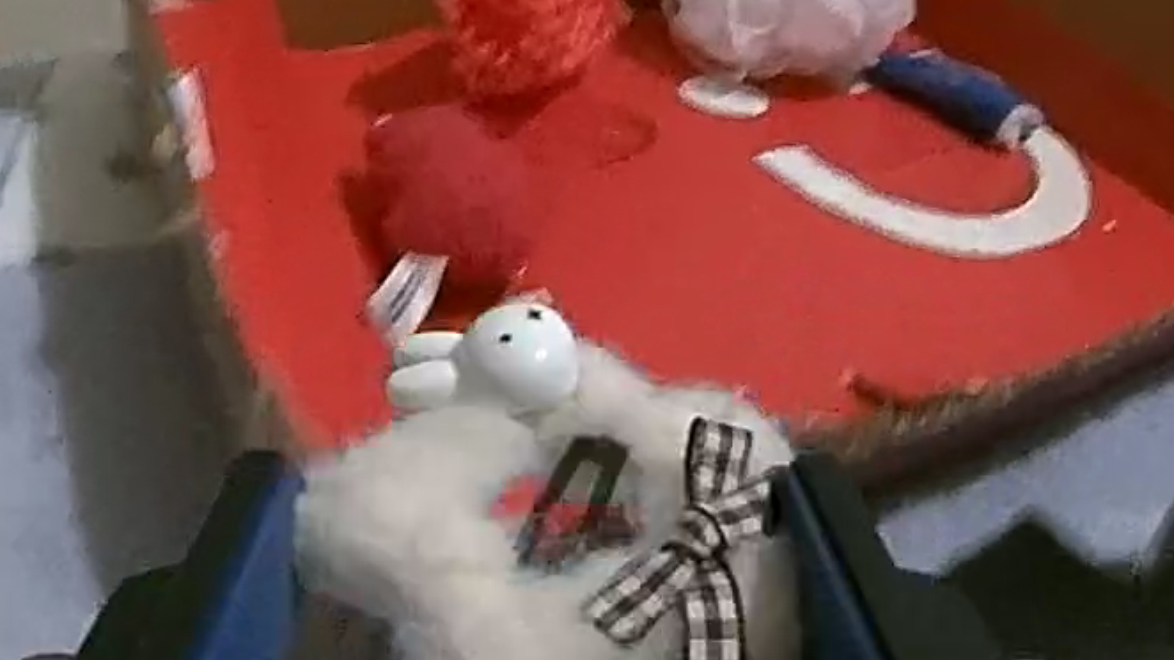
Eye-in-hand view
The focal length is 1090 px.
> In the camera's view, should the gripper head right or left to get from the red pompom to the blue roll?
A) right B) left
A
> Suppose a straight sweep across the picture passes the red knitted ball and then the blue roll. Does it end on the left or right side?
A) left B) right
B
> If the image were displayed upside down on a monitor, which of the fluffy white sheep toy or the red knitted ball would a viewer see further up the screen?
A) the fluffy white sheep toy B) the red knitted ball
A
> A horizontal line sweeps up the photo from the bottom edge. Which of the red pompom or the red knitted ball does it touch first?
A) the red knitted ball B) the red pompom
B
